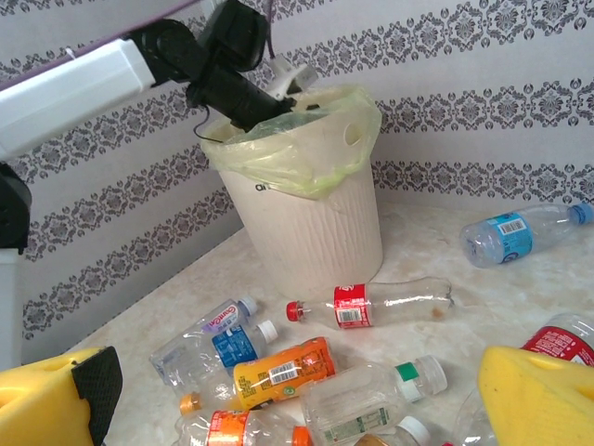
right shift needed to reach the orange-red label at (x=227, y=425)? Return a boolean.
False

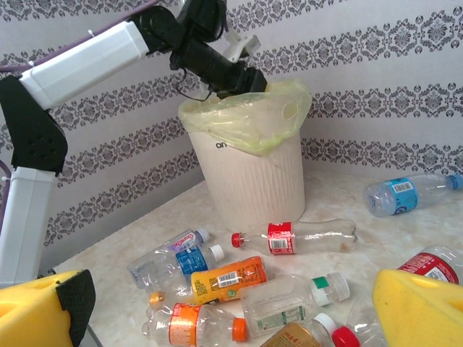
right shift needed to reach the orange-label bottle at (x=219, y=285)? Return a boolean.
False

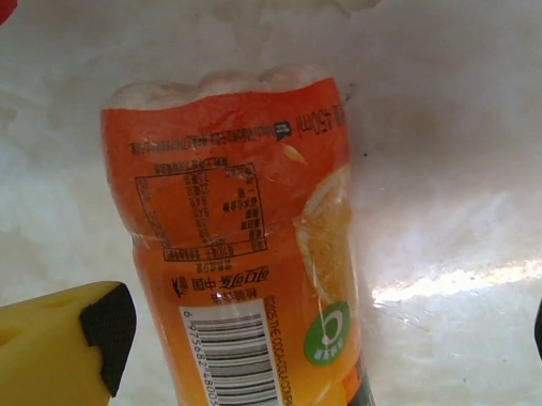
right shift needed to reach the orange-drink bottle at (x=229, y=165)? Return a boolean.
False

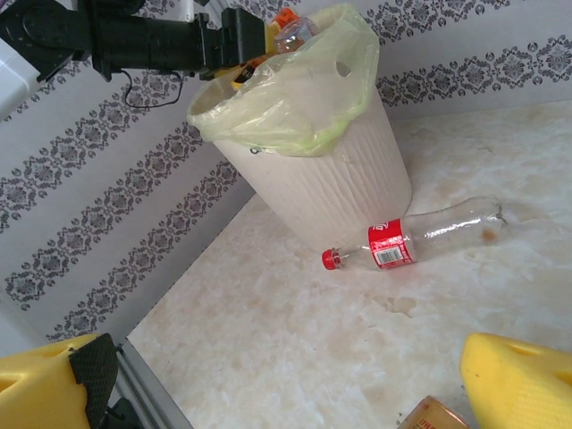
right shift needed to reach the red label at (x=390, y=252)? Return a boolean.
True

